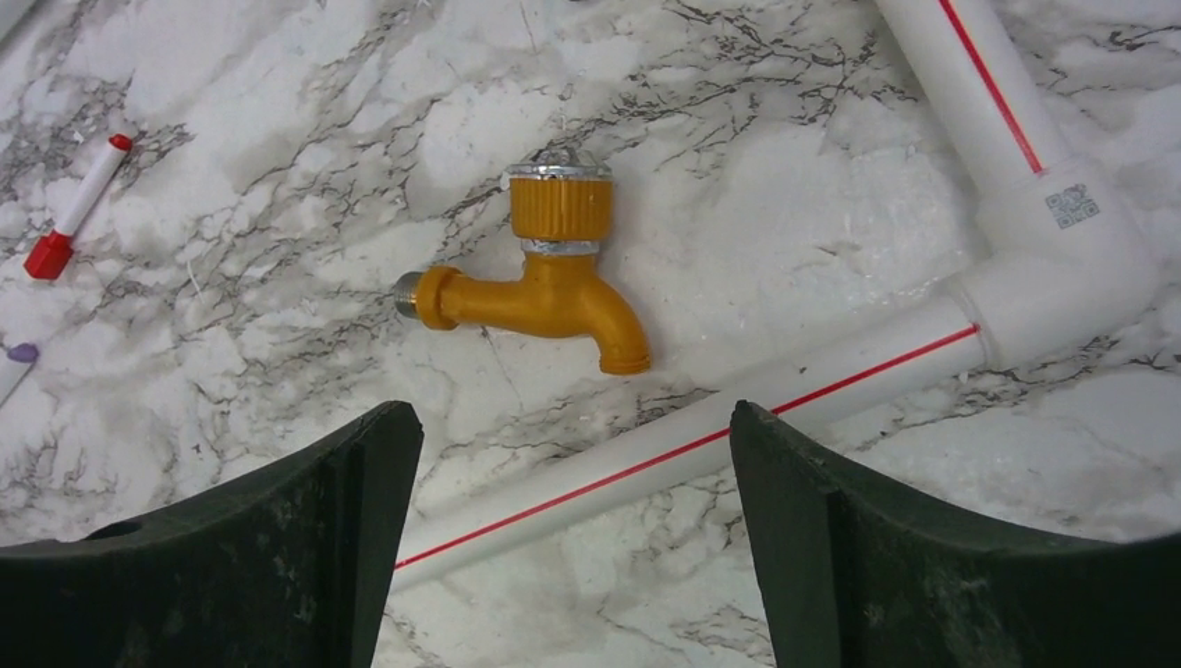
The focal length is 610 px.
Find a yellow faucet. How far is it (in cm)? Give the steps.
Location: (559, 305)
Edge pixels: (521, 332), (568, 149)
Span in the image = √((568 - 521)² + (332 - 149)²) = 189 px
True span ≈ 7.7 cm
Depth = focal length × true span / span in the image = 610 × 7.7 / 189 = 24.9 cm
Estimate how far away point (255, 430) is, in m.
0.313
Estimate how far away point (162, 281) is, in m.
0.329
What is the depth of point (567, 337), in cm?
25.3
